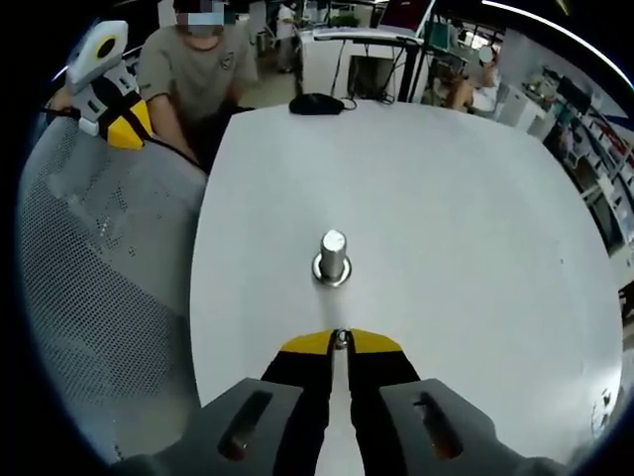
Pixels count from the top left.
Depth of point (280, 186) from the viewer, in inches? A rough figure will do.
Around 11 in
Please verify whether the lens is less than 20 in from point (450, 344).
Yep
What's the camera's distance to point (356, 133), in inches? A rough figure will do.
Around 13 in
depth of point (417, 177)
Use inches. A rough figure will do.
Around 11 in
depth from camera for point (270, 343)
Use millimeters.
Around 174 mm
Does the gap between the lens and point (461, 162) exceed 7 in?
Yep
